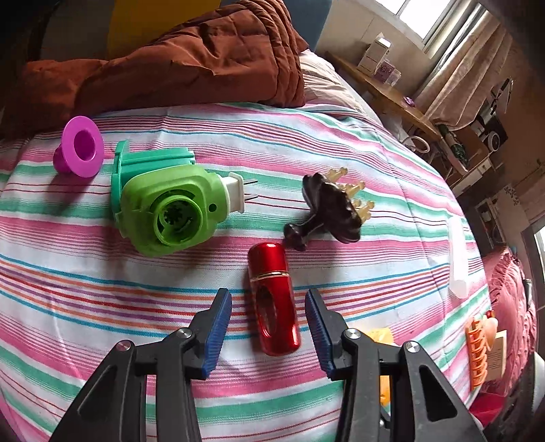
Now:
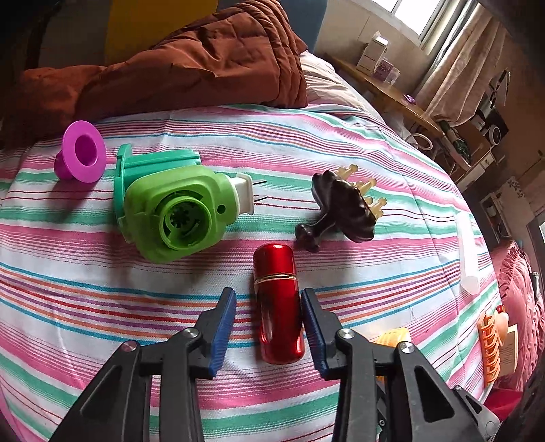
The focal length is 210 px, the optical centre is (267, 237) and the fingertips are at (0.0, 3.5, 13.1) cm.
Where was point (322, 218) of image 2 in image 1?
[311, 218]
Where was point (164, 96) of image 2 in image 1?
[163, 92]
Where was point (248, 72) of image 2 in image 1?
[247, 71]
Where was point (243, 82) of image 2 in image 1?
[241, 81]
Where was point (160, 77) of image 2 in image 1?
[161, 73]
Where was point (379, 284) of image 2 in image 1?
[365, 284]
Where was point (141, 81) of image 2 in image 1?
[141, 77]
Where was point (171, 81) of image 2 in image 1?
[170, 77]
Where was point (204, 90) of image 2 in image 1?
[203, 88]
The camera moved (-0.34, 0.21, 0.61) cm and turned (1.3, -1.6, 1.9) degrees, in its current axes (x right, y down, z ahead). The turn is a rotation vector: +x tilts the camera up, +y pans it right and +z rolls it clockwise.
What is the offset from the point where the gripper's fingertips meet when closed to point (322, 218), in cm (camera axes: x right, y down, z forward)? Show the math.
Same point in image 1: (311, 218)
Lens distortion: small
Corrected for the turn = (311, 218) rotated by (-1.3, 1.6, -1.9) degrees = (316, 221)
Disparity in x = 316 - 322 = -6 px, too small to triangulate
Depth by eye: about 14.7 cm
Right of the camera = (x - centre x) * depth / focal length = (322 - 267) * 14.7 / 210 = 3.9 cm
Down from the camera = (y - centre y) * depth / focal length = (218 - 237) * 14.7 / 210 = -1.3 cm
Offset = (right, down, depth) - fingertips = (3.9, -1.3, 14.7) - (0.0, 3.5, 13.1) = (3.9, -4.8, 1.6) cm
Would closing now pinch that exact spot? no
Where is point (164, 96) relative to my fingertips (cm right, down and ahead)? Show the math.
Same point in image 1: (163, 92)
Lens distortion: too large to triangulate
Depth by eye: about 17.2 cm
Right of the camera: about -11.4 cm
Down from the camera: about -15.7 cm
Offset = (right, down, depth) - fingertips = (-11.4, -15.7, 17.2) - (0.0, 3.5, 13.1) = (-11.4, -19.2, 4.1) cm
Would closing now pinch that exact spot? no
